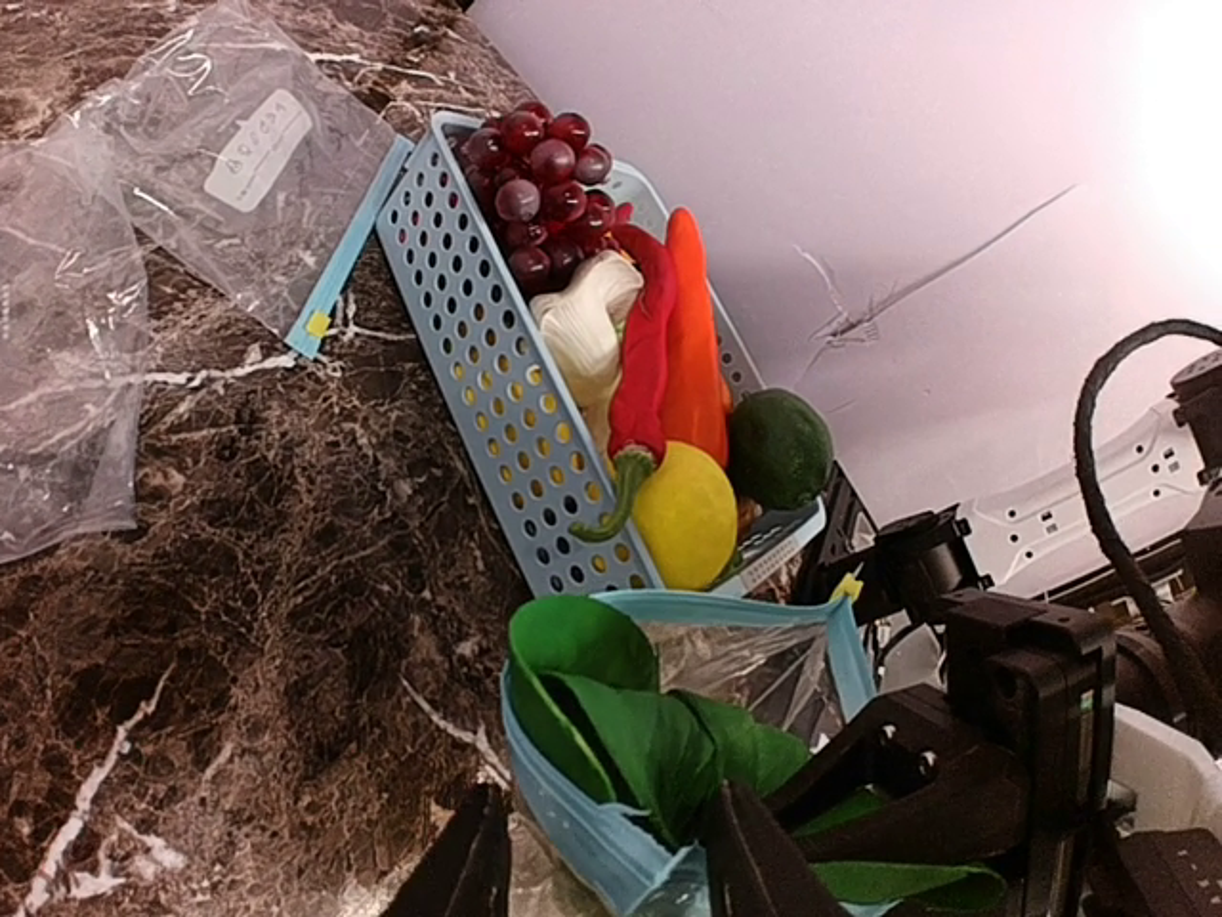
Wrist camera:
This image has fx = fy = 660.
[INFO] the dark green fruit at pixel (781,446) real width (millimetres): 63
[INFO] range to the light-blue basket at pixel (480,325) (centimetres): 31.1
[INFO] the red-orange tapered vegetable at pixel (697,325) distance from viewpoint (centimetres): 36.6
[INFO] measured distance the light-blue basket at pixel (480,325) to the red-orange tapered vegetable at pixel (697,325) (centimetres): 12.8
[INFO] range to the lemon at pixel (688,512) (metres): 0.285
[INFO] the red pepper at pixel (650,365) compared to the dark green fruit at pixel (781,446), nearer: red pepper
